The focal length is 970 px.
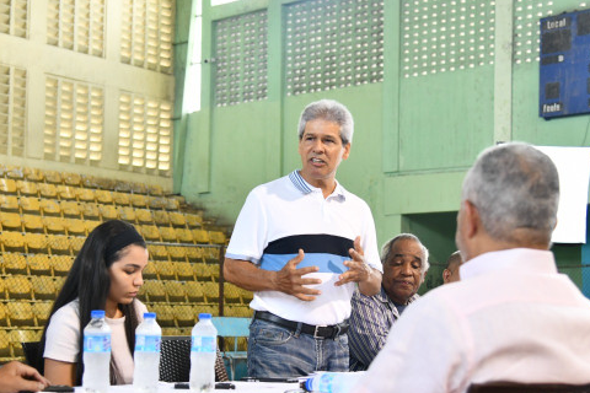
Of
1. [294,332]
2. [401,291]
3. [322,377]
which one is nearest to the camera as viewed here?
[322,377]

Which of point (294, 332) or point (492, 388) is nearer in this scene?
point (492, 388)

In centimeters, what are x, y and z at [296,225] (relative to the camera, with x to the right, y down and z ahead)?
(1, 10, 339)

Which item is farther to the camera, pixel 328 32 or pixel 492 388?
pixel 328 32

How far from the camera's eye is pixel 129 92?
13.4 meters

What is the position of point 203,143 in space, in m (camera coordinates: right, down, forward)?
(-1.28, -0.75, 13.60)

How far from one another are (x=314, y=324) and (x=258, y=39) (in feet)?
33.8

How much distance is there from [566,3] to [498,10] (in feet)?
2.48

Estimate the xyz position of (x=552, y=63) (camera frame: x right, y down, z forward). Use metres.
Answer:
(2.75, -1.42, 10.60)

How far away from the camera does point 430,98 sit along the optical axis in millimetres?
11566

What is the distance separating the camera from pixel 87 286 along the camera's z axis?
9.74ft

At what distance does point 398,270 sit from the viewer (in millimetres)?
4052

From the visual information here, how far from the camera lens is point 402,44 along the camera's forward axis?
39.0 ft

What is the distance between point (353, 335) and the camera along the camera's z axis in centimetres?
370

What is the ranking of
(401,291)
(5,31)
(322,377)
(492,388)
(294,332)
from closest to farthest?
(492,388), (322,377), (294,332), (401,291), (5,31)

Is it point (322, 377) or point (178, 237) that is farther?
point (178, 237)

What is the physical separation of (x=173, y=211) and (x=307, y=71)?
2553mm

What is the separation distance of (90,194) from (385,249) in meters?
8.07

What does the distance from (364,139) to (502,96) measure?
6.14 feet

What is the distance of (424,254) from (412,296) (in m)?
0.20

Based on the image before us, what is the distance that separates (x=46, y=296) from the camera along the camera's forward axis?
975cm

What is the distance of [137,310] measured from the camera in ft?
10.2

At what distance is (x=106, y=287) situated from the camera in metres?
2.98
